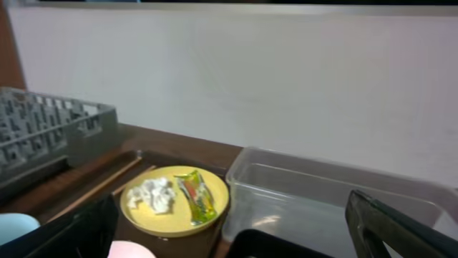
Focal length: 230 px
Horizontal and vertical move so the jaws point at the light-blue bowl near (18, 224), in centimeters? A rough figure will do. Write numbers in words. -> Left by twenty-seven centimetres / down by seventeen centimetres
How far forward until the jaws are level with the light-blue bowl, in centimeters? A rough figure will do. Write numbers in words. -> Fifteen centimetres
